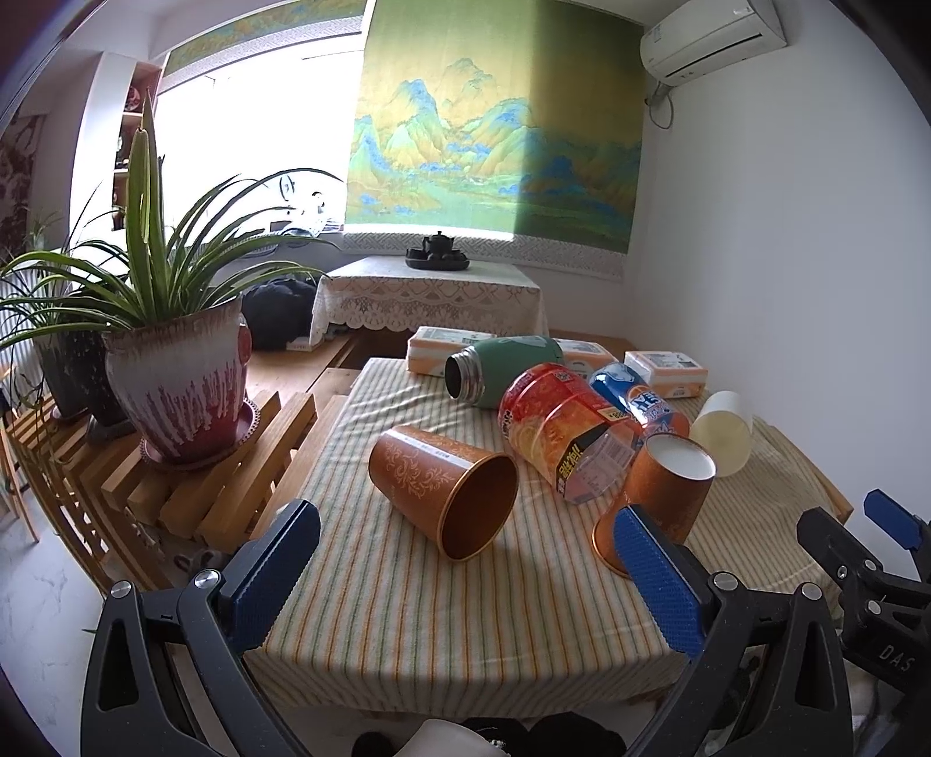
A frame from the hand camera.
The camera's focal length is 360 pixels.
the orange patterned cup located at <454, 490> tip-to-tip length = 10.1 cm
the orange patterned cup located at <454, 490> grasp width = 6.0 cm
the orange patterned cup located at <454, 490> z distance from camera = 18.4 cm
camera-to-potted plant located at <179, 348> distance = 21.1 cm
